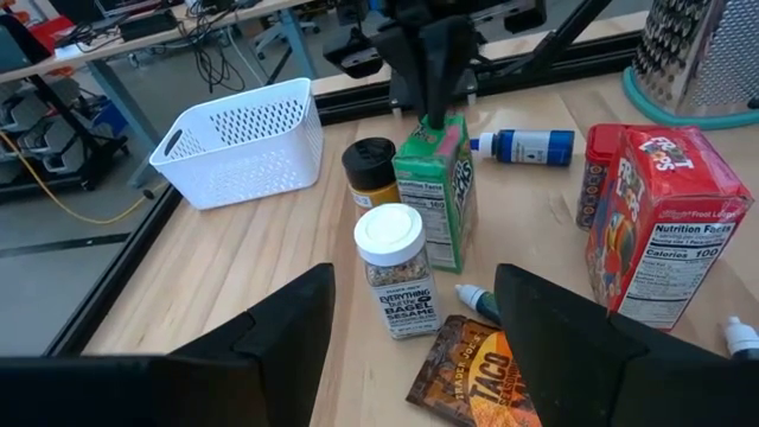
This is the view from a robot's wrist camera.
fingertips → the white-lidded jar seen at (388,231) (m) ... 0.13
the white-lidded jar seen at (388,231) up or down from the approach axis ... down
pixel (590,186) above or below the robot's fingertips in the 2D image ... above
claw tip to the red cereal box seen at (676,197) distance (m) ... 0.16
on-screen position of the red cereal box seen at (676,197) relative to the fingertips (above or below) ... above
